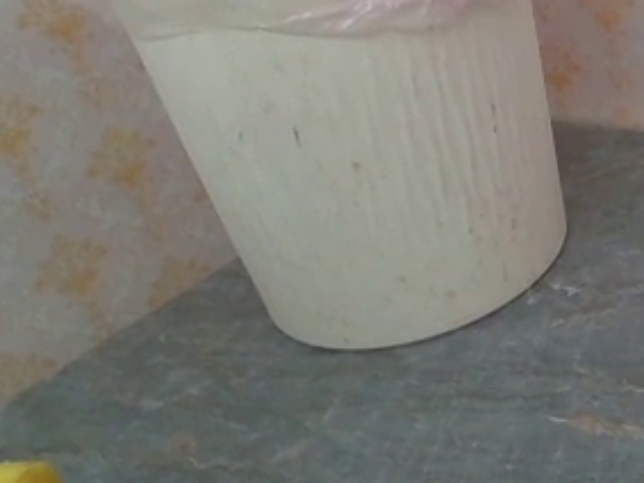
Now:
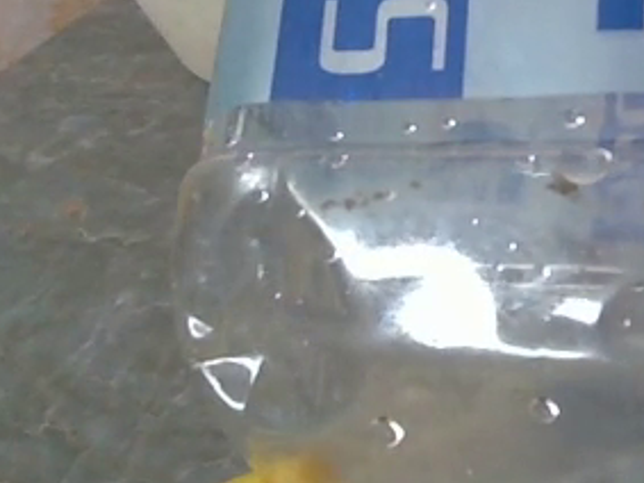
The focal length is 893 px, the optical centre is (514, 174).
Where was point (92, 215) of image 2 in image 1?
[200, 447]
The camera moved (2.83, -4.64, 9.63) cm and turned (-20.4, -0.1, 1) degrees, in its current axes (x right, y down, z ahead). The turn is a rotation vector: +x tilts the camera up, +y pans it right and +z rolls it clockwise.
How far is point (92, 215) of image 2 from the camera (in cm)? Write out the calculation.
Same point in image 1: (200, 447)
Lens distortion: small
Corrected for the turn = (200, 447) rotated by (20.4, 0.1, -1) degrees = (217, 126)
Shift in x = 217 - 92 = 125 px
Pixels from centre = 217 - 514 = -297 px
Depth = (focal length * move right - pixels from centre * move ahead) / shift = (893 * 2.83 - (-297) * 9.63) / 125 = (2527.19 - (-2860.11)) / 125 = 5387.3 / 125 = 43.1 cm
